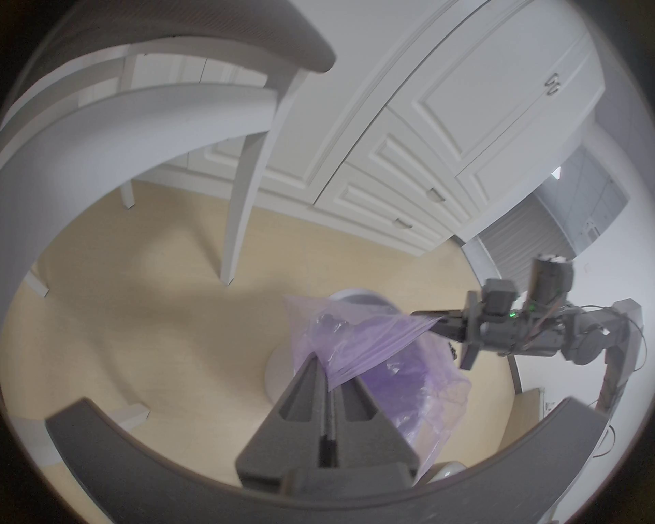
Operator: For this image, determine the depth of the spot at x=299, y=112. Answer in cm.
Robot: 32.5 centimeters from the camera.
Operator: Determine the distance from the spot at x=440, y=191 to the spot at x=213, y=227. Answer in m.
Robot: They're about 0.792 meters apart.
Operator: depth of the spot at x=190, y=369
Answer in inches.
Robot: It's 9.9 inches away.
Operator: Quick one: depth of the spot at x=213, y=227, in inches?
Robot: It's about 17.1 inches away.
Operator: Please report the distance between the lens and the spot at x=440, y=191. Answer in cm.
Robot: Roughly 58.7 centimeters from the viewpoint.
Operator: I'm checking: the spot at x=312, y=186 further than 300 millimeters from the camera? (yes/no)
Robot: yes
